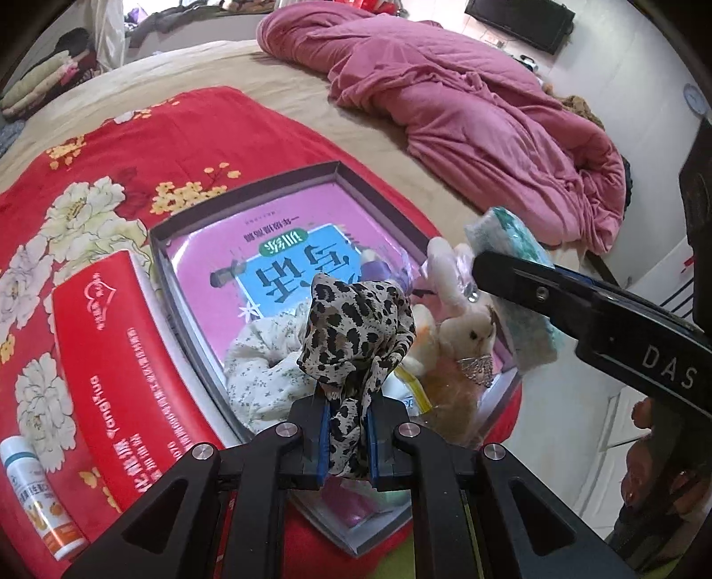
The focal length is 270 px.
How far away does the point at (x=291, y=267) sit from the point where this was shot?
The depth is 24.0 centimeters.
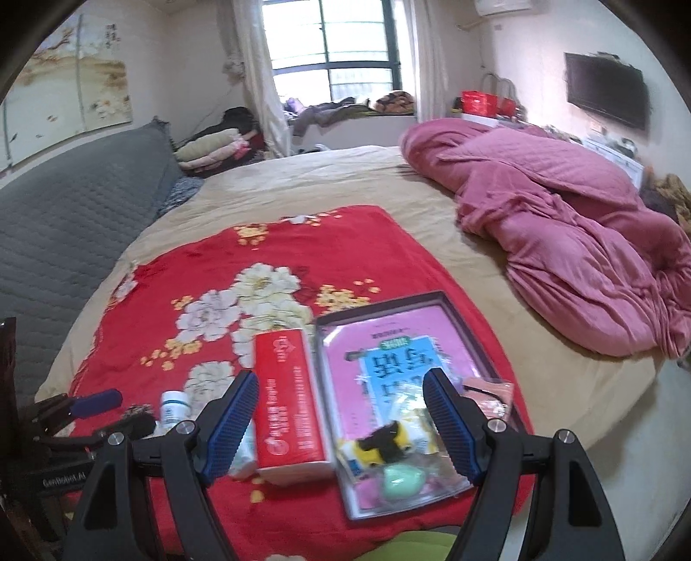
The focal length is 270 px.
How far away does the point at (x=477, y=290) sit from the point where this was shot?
The depth is 47.3 centimeters.
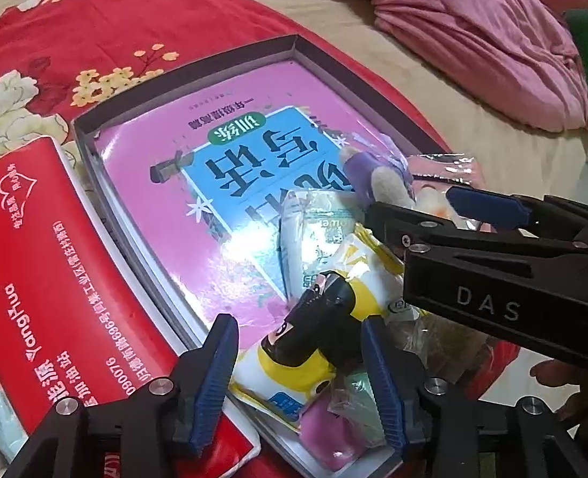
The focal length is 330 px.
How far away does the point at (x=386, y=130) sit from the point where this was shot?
The depth is 27.1 centimeters.
